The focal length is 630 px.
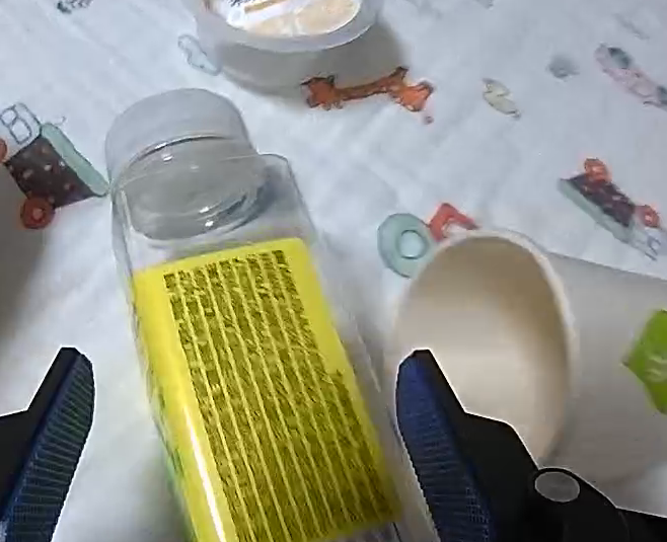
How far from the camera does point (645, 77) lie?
27.5 cm

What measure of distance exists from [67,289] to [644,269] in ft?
0.659

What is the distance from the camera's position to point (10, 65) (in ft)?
0.639

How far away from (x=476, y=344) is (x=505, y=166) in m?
0.076

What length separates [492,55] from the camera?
0.251 metres

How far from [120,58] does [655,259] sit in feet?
0.710

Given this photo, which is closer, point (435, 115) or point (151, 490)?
point (151, 490)

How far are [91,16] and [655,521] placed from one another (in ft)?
0.774

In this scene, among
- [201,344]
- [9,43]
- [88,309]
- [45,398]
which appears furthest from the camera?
[9,43]

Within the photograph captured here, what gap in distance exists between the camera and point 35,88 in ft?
0.632

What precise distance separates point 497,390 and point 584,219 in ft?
0.267

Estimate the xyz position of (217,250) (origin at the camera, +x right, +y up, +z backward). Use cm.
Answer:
(-2.3, 0.4, -12.4)

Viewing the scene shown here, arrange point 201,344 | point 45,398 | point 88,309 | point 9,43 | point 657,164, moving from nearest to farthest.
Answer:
1. point 45,398
2. point 201,344
3. point 88,309
4. point 9,43
5. point 657,164

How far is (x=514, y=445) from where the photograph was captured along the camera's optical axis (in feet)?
0.305

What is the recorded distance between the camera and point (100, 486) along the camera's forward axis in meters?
0.145

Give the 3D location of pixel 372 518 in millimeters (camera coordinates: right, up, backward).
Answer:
(8, -45, -107)

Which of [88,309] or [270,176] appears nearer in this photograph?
[270,176]

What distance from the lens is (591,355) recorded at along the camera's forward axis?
11.1 cm

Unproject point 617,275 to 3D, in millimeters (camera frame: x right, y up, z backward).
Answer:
(65, -2, -133)

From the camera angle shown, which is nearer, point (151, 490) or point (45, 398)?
point (45, 398)

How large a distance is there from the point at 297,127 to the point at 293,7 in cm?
4.1

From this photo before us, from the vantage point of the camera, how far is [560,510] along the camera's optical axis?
7.7 cm

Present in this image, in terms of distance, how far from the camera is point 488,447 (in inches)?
3.64
